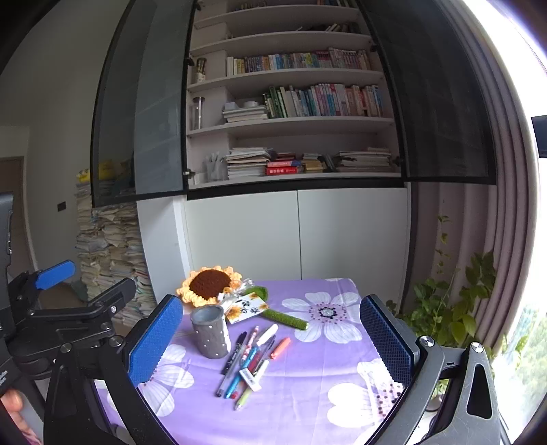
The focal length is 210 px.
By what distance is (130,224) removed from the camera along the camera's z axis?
100.2 centimetres

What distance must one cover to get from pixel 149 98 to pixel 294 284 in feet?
2.998

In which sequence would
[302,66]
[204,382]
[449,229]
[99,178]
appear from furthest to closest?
[302,66] → [449,229] → [99,178] → [204,382]

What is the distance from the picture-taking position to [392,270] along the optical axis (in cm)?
90.4

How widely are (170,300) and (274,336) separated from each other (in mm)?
392

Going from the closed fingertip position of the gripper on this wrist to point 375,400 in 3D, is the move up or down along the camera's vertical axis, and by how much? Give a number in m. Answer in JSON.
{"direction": "down", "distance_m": 0.229}

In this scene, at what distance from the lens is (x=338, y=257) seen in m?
0.913

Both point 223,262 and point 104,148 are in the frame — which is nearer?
point 104,148

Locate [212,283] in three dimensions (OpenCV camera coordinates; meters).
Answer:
(-0.175, 0.146, 0.589)

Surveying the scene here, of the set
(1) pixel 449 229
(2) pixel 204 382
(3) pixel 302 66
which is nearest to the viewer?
(2) pixel 204 382

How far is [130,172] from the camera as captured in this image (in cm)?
57.3

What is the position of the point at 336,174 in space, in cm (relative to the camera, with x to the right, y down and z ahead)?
(27.9, -25.5, 85.4)

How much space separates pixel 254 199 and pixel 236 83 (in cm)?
62.5

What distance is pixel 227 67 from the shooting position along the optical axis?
0.851 m

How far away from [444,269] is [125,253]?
1631 millimetres

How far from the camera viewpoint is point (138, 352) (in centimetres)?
6.3

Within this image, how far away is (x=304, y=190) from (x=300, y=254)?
0.906 ft

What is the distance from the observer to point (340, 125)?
91.5 cm

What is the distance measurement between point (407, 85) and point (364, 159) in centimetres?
44.9

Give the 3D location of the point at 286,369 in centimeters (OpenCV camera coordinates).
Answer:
(2.7, 25.5, 33.7)

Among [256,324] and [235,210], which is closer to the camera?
[256,324]

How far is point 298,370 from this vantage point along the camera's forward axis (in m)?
0.332

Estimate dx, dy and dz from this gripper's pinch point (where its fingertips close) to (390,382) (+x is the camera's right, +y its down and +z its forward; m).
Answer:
(0.205, 0.221, 0.125)

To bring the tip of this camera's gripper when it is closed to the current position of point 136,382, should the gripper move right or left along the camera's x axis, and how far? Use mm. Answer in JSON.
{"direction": "left", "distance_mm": 56}

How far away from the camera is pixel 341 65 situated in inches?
32.92

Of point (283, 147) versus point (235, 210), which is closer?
point (235, 210)

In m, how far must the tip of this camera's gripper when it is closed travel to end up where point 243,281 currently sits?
0.500
